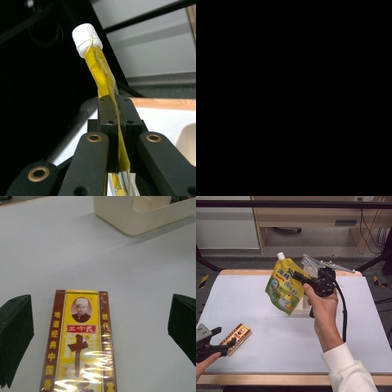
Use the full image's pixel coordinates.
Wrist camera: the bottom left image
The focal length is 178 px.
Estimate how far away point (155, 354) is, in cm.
17.7
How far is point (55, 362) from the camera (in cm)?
14.5
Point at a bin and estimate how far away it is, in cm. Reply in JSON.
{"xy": [148, 215], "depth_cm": 29.2}
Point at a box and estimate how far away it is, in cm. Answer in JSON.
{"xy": [80, 351], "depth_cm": 15.2}
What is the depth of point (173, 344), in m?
0.184
